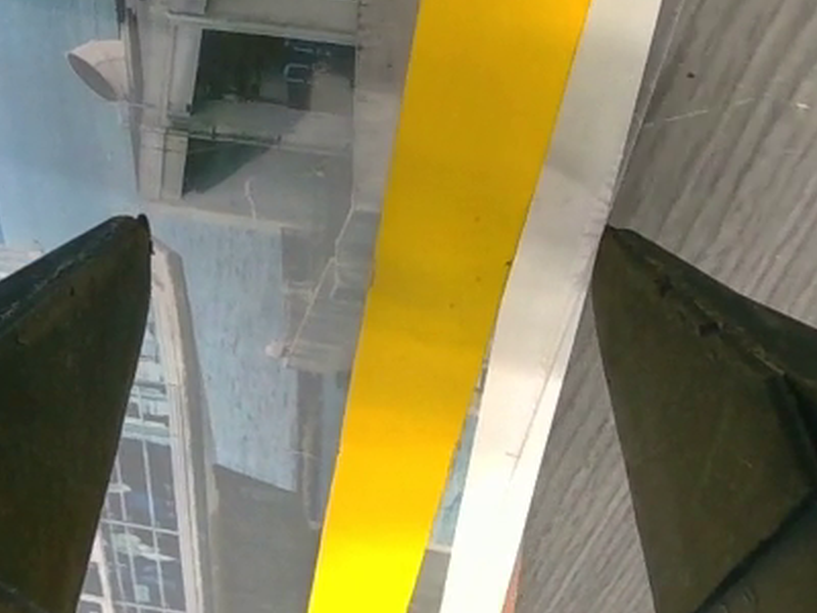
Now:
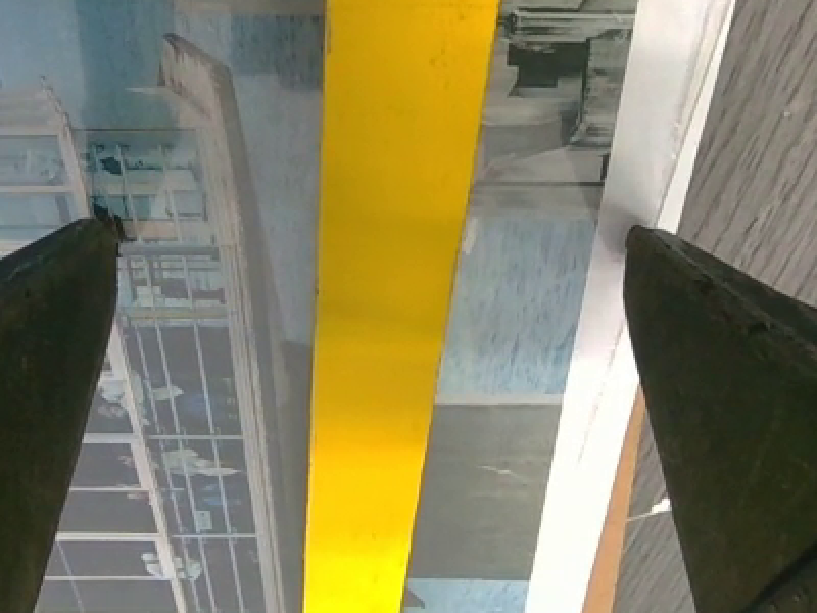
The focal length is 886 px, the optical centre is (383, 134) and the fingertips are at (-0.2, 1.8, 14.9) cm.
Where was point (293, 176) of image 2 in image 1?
[227, 342]
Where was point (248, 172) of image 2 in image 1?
[192, 333]
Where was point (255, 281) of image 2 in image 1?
[193, 413]
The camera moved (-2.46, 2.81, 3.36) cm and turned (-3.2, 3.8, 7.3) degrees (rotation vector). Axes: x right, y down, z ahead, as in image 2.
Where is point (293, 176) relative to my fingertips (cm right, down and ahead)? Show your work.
In image 1: (227, 342)
Lens distortion: small
Without the rotation = (227, 342) rotated by (3.2, -3.8, -7.3) degrees = (193, 315)
Shift in y = 315 - 176 = 139 px
Pixels from centre = 315 - 134 = 181 px
Depth = (focal length * move down - pixels from centre * move ahead) / shift = (886 * 2.81 - 181 * 3.36) / 139 = (2489.66 - 608.16) / 139 = 1881.5 / 139 = 13.5 cm
Right of the camera = (x - centre x) * depth / focal length = (293 - 383) * 13.5 / 886 = -1.4 cm
Down from the camera = (y - centre y) * depth / focal length = (176 - 134) * 13.5 / 886 = 0.6 cm
From the fingertips = (right, down, depth) - fingertips = (-1.4, 0.6, 13.5) - (-0.2, 1.8, 14.9) = (-1.2, -1.2, -1.4) cm
Would closing now pinch that exact spot? no
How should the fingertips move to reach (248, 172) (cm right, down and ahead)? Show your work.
In image 1: (192, 333)
Lens distortion: small
Without the rotation = (192, 333) rotated by (3.2, -3.8, -7.3) degrees = (156, 311)
Shift in y = 311 - 172 = 139 px
Pixels from centre = 311 - 134 = 177 px
Depth = (focal length * move down - pixels from centre * move ahead) / shift = (886 * 2.81 - 177 * 3.36) / 139 = (2489.66 - 594.72) / 139 = 1894.94 / 139 = 13.6 cm
Right of the camera = (x - centre x) * depth / focal length = (248 - 383) * 13.6 / 886 = -2.1 cm
Down from the camera = (y - centre y) * depth / focal length = (172 - 134) * 13.6 / 886 = 0.6 cm
From the fingertips = (right, down, depth) - fingertips = (-2.1, 0.6, 13.6) - (-0.2, 1.8, 14.9) = (-1.9, -1.2, -1.3) cm
Would closing now pinch that exact spot? maybe
